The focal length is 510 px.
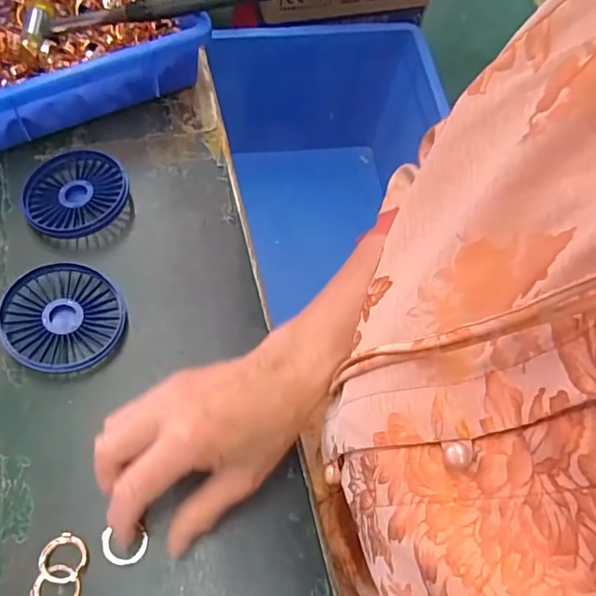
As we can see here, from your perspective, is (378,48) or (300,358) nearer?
(300,358)

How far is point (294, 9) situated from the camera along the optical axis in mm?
858

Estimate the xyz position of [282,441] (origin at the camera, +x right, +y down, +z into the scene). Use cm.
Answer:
(-1.1, 8.5, 29.5)

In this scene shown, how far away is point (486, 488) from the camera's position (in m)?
0.210

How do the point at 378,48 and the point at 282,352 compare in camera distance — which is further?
the point at 378,48

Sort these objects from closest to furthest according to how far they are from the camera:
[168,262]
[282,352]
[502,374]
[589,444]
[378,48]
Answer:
[589,444]
[502,374]
[282,352]
[168,262]
[378,48]

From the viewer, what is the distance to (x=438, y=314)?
0.235 metres

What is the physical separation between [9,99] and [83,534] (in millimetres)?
331

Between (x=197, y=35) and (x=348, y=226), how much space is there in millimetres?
592

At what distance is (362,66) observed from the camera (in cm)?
86.4

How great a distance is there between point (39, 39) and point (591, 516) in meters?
0.536

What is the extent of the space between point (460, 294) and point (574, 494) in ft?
0.291

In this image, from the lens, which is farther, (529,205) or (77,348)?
(77,348)

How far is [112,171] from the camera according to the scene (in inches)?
16.87

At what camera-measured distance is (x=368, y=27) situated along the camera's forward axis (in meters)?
0.807

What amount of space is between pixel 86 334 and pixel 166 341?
0.194ft

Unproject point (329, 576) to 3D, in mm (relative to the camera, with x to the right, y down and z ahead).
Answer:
(18, 177, 314)

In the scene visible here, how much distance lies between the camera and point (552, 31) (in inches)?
9.15

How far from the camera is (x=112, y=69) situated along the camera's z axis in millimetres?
425

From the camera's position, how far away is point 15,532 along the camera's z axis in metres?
0.296

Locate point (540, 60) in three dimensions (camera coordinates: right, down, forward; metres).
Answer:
(0.098, -0.097, 0.234)

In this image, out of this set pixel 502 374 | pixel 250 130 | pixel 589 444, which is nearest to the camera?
pixel 589 444

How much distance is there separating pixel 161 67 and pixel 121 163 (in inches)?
3.67
